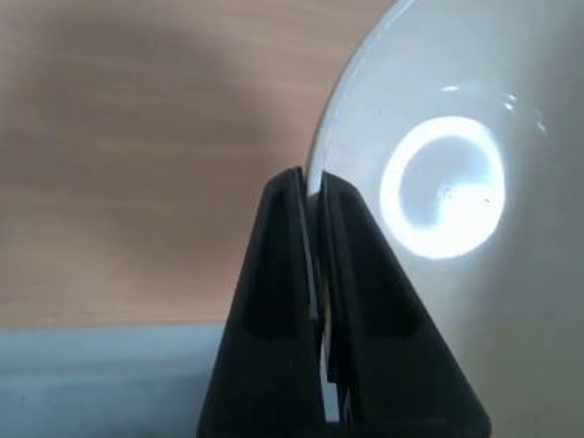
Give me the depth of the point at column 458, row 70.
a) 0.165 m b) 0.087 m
a)
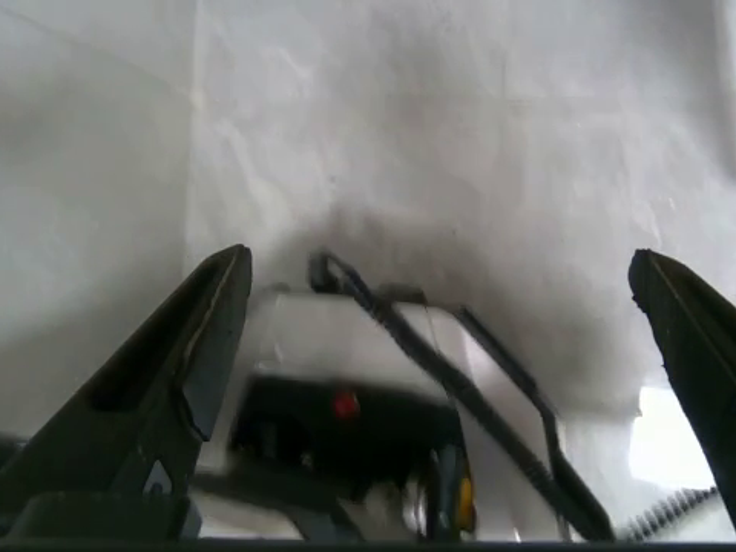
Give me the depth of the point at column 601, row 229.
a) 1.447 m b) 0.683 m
b)
